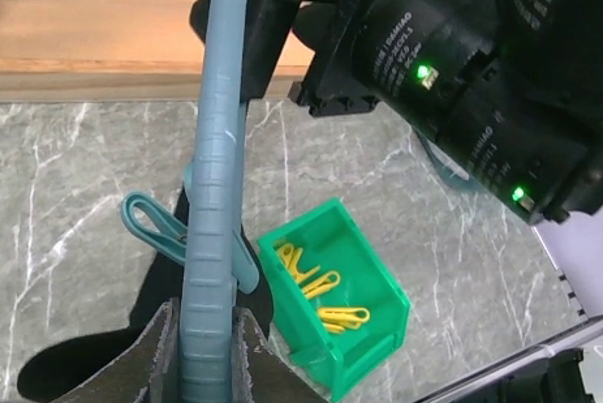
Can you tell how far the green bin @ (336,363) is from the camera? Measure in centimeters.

48.5cm

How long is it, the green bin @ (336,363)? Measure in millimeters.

184mm

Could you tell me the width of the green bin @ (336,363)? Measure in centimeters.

13.0cm

